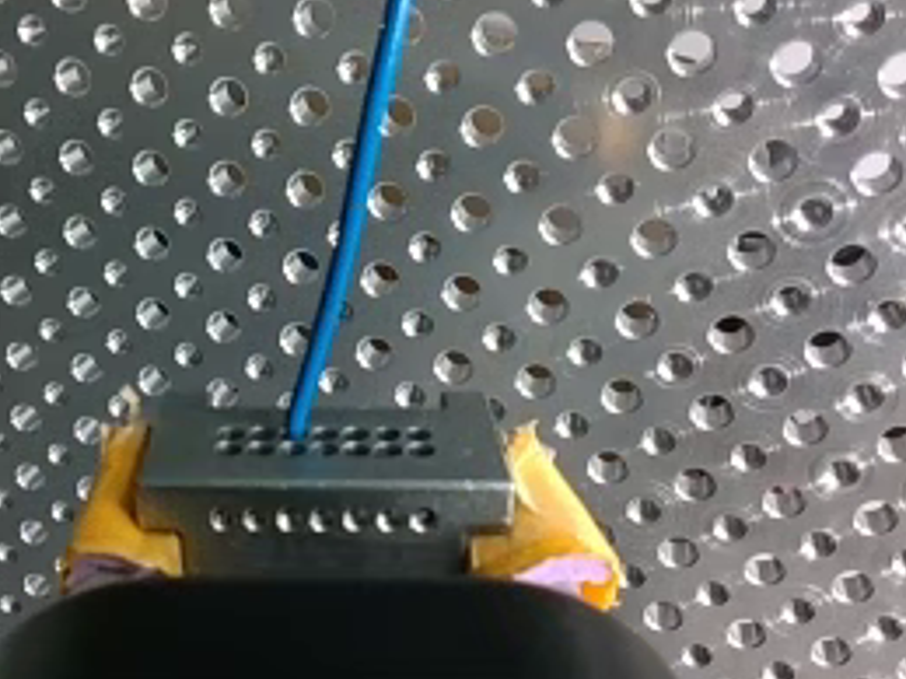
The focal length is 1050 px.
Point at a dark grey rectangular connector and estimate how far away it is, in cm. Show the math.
Location: (358, 502)
Opposite edges: (141, 491), (508, 483)
Size in the image = sqrt((508 - 141)^2 + (491 - 483)^2) = 367 px
Actual size: about 4.0 cm
Distance = focal length * actual size / size in the image = 1050 * 4.0 / 367 = 11.4 cm
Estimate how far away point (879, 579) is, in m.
0.252
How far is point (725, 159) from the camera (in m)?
0.223
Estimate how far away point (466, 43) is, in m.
0.228
